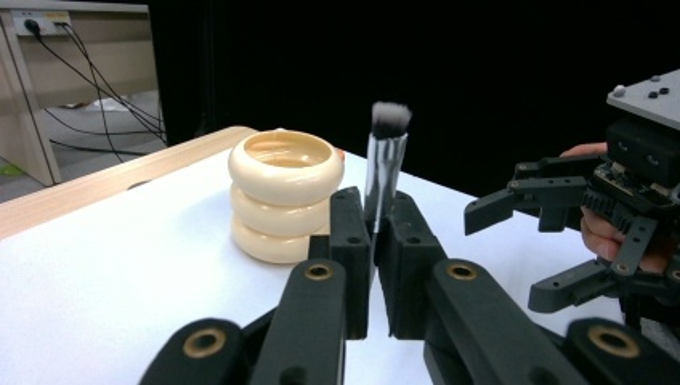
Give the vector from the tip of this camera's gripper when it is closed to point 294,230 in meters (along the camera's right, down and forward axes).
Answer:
(-0.049, 0.025, 0.187)

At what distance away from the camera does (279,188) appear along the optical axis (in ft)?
0.908

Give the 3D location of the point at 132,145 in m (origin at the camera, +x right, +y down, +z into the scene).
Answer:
(-1.120, -0.257, 1.866)

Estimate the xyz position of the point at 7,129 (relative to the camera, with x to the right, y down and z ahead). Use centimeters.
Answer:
(-139.2, -26.7, 144.7)

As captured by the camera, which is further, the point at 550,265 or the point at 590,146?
the point at 550,265

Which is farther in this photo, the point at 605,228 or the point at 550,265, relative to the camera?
the point at 550,265

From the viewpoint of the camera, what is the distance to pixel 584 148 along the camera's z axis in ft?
0.864

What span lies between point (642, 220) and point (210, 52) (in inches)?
53.74

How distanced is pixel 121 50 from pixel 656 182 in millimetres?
1823

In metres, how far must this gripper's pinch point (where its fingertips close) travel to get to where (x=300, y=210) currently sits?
0.187

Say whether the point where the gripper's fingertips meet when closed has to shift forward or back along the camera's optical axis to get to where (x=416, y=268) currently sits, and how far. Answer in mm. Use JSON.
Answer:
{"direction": "back", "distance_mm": 35}

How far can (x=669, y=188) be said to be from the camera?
205mm

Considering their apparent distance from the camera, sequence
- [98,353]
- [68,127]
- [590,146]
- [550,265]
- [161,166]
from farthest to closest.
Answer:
[68,127]
[161,166]
[550,265]
[590,146]
[98,353]

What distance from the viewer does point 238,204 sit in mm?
304

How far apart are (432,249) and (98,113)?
8.560 ft

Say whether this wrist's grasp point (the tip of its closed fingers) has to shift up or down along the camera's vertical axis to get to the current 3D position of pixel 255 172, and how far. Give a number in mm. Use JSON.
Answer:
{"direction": "up", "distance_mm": 24}

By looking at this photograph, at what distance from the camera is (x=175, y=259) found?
0.312 metres

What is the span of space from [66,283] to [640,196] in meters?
0.410

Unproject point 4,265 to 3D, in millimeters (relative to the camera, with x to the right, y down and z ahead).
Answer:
(-271, 58, 279)

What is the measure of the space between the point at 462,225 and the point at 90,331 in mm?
376

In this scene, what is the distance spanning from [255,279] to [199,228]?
0.092 metres

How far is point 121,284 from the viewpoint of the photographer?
0.918 ft

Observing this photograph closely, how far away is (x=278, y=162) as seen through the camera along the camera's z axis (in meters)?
0.351

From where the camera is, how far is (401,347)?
0.884 ft

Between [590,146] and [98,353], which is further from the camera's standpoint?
[590,146]

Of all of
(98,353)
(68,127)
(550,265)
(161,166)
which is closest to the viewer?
(98,353)

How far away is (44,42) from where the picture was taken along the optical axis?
1.278 m
